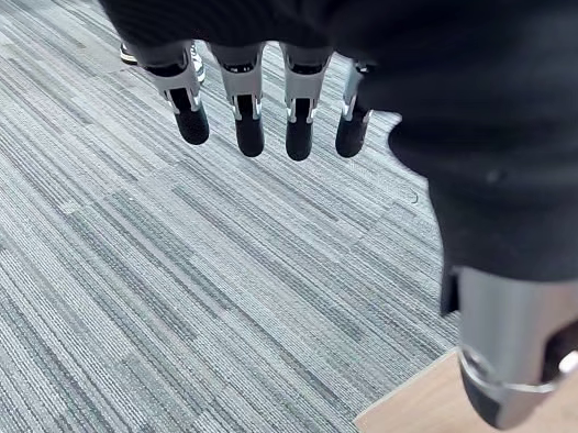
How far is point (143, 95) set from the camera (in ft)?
3.241

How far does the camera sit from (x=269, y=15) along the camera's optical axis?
0.208ft

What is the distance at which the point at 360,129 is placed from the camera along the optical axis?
148 millimetres

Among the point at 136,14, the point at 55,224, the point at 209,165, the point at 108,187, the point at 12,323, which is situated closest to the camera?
the point at 136,14

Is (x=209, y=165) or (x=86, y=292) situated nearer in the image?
(x=86, y=292)

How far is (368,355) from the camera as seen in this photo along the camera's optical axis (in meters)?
0.593

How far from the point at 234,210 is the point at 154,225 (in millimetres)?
174

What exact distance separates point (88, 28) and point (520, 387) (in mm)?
1556

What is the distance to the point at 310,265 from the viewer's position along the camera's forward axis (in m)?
0.697

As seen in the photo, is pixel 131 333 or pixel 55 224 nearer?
pixel 131 333

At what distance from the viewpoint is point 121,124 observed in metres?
0.884

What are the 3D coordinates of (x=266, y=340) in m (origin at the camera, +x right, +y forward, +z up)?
(-0.040, 0.579, -0.216)

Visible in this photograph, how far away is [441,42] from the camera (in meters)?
0.042

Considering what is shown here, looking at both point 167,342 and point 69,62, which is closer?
point 167,342

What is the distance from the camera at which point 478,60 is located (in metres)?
0.041

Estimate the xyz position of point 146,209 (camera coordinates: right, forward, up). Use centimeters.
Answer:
(-31.2, 72.0, 1.6)

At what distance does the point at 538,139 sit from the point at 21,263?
0.751 m

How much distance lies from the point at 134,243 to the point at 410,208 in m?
0.664

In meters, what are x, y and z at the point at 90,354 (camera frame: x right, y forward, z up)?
(-0.308, 0.512, -0.213)

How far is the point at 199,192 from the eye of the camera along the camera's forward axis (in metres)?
0.778

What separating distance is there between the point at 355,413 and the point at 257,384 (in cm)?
16.2

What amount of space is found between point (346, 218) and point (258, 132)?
641 millimetres

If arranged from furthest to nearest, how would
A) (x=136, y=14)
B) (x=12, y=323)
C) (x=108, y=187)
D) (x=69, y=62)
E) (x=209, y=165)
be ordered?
(x=69, y=62) > (x=209, y=165) > (x=108, y=187) > (x=12, y=323) > (x=136, y=14)
